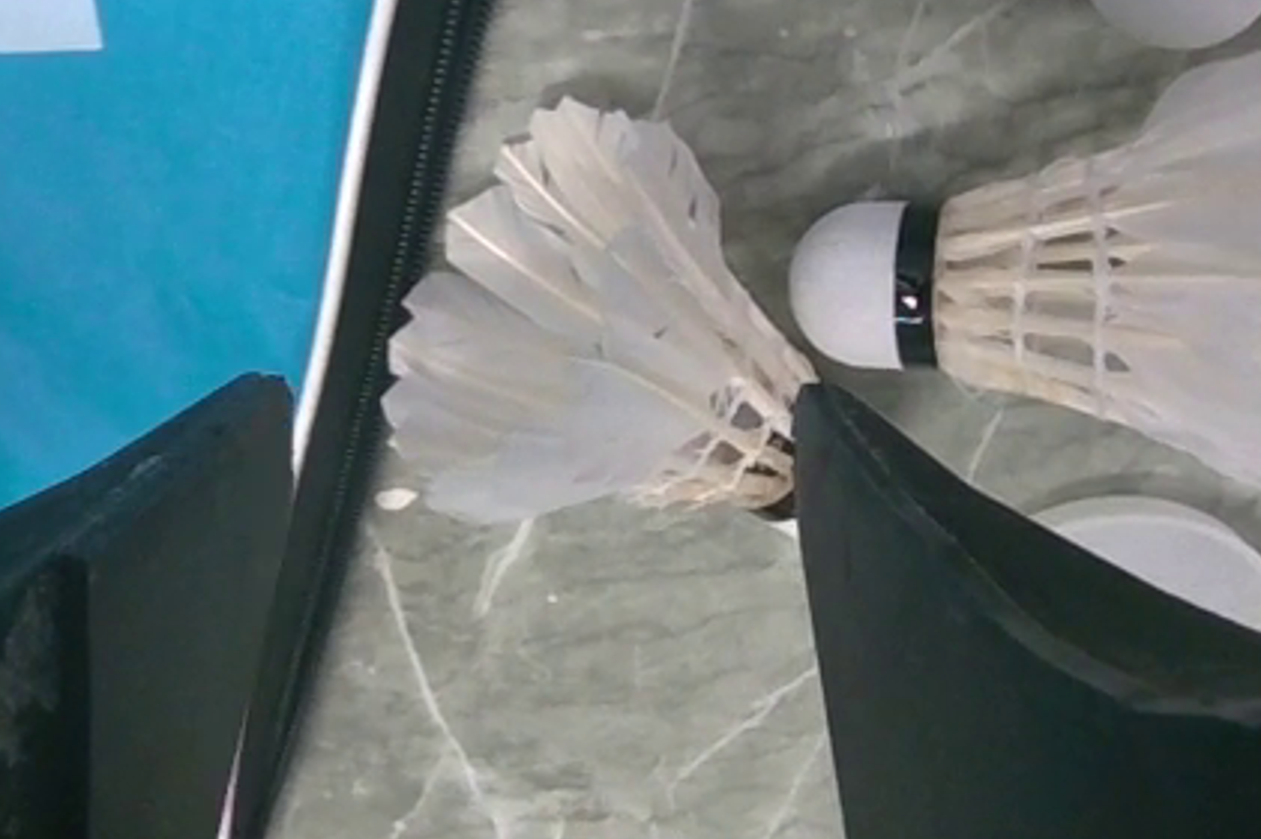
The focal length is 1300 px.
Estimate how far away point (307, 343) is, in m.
0.223
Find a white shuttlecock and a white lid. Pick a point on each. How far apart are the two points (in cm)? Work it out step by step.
White shuttlecock: pixel (1157, 286), depth ≈ 17.2 cm
White lid: pixel (1157, 540), depth ≈ 24.0 cm
Difference across the image ≈ 5.8 cm
Depth difference = 24.0 − 17.2 = 6.8 cm
Total distance = √(difference across the image² + depth difference²) = √(5.8² + 6.8²) = 8.9 cm
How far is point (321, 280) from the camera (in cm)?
21.8
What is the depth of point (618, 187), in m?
0.191
